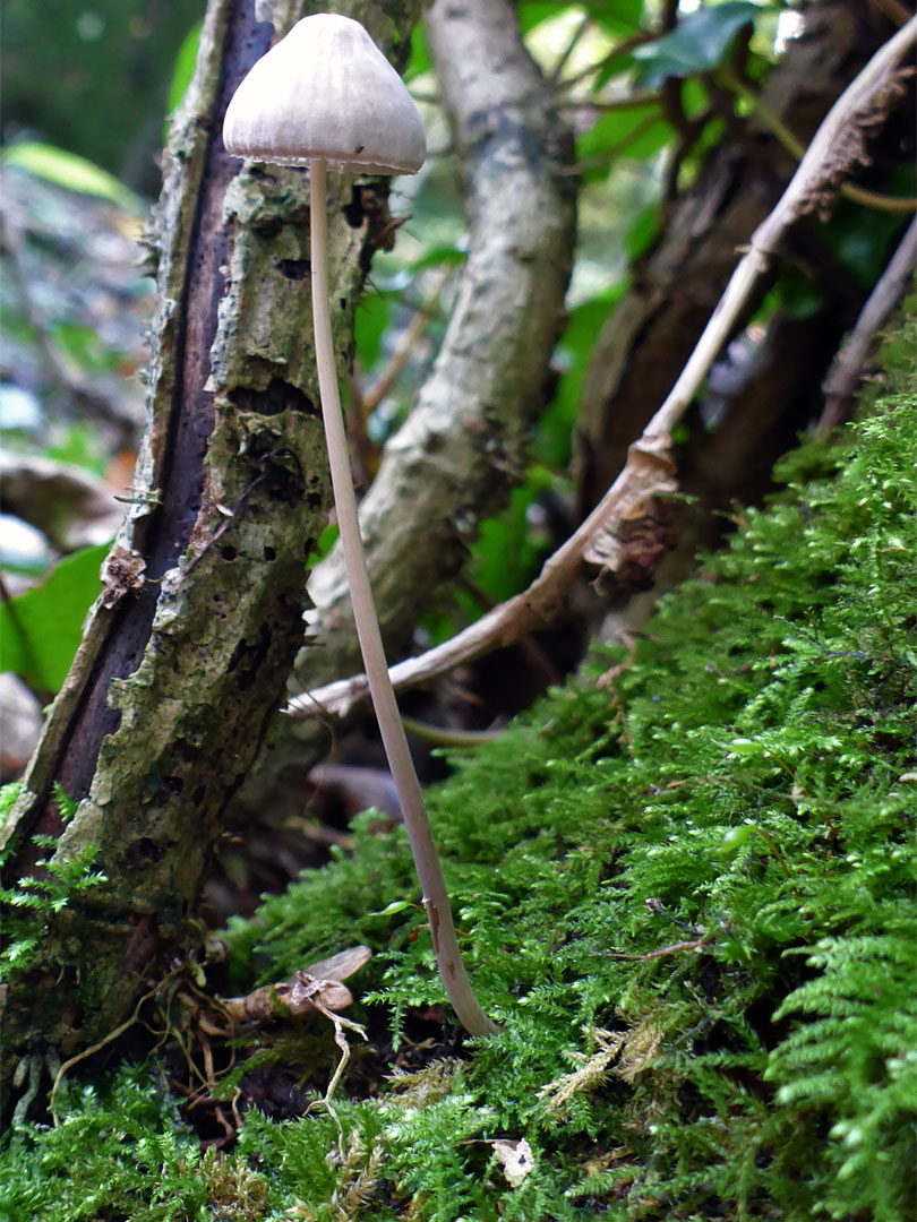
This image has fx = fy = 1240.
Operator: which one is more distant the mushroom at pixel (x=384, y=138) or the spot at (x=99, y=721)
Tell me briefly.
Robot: Looks like the spot at (x=99, y=721).
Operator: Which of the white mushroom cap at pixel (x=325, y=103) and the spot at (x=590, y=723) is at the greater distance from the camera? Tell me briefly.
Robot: Farther: the spot at (x=590, y=723)
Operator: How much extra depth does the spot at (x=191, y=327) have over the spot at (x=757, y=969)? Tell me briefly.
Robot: About 3.1 cm further away.
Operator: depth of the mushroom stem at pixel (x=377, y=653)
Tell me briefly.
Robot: Looks like 12.8 cm.
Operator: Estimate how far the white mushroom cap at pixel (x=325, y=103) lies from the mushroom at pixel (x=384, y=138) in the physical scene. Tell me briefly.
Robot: 0.7 cm
